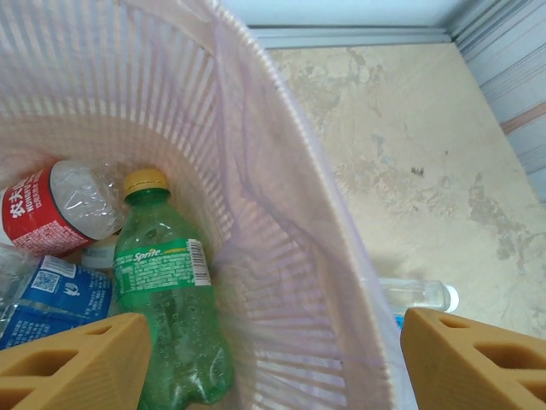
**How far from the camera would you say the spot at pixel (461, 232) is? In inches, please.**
Approximately 23.0in

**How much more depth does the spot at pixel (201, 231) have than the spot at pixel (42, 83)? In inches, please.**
Approximately 2.6in

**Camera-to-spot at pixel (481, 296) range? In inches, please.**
Approximately 21.8in

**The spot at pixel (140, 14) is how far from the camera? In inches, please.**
Approximately 5.4in

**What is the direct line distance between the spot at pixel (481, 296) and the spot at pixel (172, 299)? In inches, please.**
Approximately 21.9in

